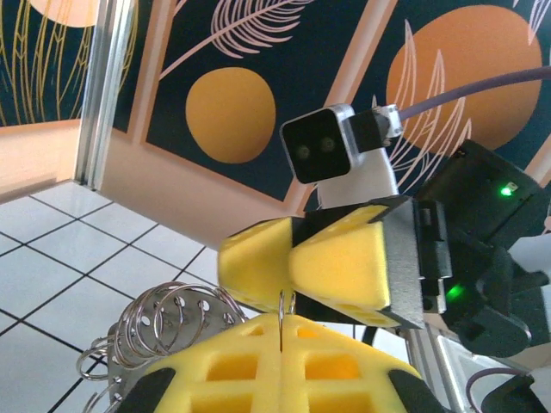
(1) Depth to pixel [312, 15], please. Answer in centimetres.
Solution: 55.5
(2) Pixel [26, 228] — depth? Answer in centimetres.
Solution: 50.3
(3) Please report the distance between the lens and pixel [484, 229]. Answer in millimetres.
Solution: 224
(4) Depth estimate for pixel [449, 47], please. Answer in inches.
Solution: 20.8
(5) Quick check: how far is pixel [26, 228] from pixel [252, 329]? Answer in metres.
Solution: 0.557
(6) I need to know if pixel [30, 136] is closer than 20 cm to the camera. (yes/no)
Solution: no
